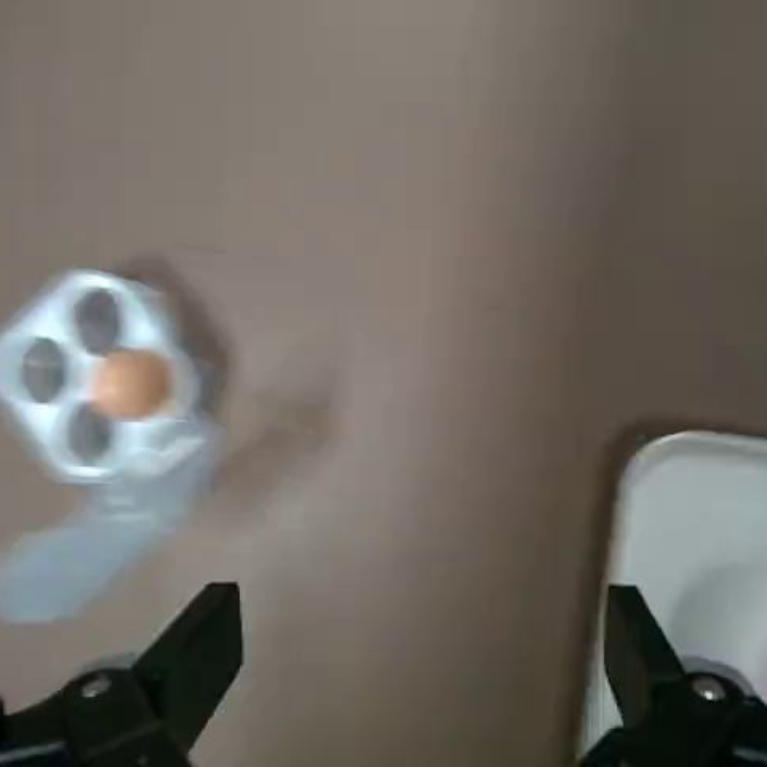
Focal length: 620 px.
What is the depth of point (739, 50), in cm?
33.8
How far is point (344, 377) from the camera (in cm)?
37.4
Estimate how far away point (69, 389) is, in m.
0.367
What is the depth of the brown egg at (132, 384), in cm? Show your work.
Actual span ≈ 4.1 cm
Edge pixels: (91, 384), (170, 384)
Span in pixels = 170 − 91 = 79 px
Distance = focal length × actual span / span in pixels = 620 × 4.1 / 79 = 32.2 cm
